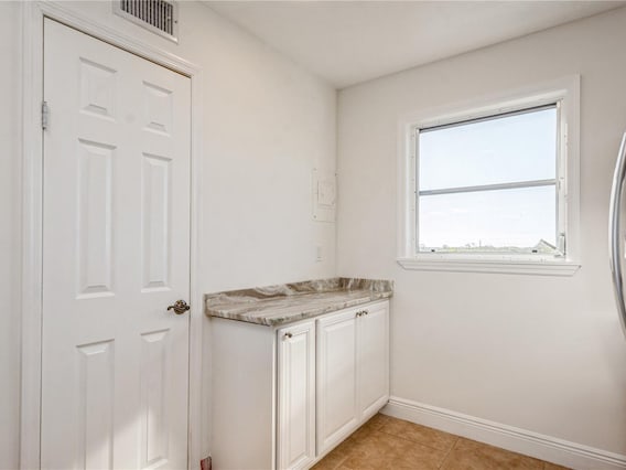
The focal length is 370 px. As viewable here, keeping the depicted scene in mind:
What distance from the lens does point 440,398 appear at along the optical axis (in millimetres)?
2597

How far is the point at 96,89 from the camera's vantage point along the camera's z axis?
1.56 metres

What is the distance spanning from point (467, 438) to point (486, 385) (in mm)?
381

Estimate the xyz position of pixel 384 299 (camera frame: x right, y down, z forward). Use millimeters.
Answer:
(526, 478, 2727)

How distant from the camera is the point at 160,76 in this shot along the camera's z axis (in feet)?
5.91

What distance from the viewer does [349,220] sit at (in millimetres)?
3045

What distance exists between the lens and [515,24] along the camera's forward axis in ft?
7.28

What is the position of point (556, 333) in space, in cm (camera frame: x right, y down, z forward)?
(146, 59, 223)

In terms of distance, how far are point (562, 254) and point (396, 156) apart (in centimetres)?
127

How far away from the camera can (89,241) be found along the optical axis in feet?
5.06

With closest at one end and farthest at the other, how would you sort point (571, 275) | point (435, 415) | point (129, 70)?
point (129, 70)
point (571, 275)
point (435, 415)

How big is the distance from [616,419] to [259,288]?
7.01 ft

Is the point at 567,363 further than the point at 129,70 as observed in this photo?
Yes

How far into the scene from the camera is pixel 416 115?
273 centimetres

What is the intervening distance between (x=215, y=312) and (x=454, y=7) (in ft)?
6.99

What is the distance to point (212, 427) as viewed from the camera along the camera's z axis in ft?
6.47

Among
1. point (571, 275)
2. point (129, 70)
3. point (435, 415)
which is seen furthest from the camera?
point (435, 415)

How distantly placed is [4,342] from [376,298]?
2.01m

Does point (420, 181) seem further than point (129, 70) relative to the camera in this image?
Yes

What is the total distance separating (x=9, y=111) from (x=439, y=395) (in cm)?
285

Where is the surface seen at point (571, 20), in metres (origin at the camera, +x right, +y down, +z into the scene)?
(1.51, -1.26, 2.17)

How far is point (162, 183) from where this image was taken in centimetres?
181

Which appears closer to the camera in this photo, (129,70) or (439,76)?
(129,70)
